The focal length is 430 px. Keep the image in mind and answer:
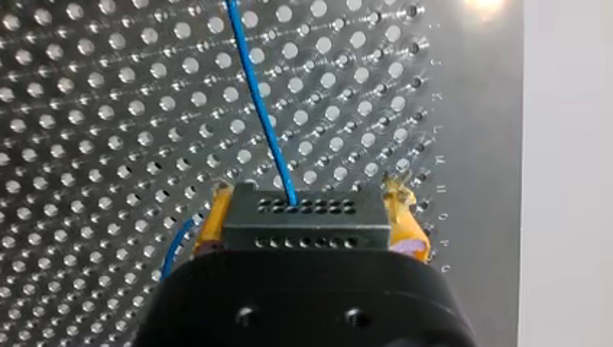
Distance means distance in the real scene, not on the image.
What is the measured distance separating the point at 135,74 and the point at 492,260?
0.947ft

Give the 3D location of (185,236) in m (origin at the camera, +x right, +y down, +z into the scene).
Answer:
(-0.093, 0.039, 0.332)

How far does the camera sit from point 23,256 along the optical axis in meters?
0.346

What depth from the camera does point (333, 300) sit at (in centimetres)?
7.8

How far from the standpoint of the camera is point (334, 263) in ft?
0.285

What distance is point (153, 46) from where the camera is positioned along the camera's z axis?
0.287 m

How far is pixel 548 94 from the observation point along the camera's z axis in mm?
307

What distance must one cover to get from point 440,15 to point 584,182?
17.6 cm

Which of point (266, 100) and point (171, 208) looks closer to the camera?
point (266, 100)

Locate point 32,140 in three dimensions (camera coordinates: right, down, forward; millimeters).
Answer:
(-197, -32, 312)

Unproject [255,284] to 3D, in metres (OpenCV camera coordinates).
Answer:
(-0.010, 0.018, 0.082)

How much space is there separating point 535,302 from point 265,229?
34.0cm

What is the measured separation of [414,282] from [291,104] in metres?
0.227

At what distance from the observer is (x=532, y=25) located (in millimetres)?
285

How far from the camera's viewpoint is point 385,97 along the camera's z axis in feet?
0.954

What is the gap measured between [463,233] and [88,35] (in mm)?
293

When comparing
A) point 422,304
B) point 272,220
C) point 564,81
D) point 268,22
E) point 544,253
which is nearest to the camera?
point 422,304

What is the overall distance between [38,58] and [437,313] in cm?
31.6

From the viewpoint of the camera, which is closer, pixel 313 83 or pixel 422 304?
pixel 422 304

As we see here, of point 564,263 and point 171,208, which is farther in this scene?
point 564,263

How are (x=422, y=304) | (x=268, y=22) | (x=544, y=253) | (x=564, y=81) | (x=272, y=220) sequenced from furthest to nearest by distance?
1. (x=544, y=253)
2. (x=564, y=81)
3. (x=268, y=22)
4. (x=272, y=220)
5. (x=422, y=304)

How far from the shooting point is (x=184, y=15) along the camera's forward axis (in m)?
0.279

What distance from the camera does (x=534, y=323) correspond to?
1.229ft
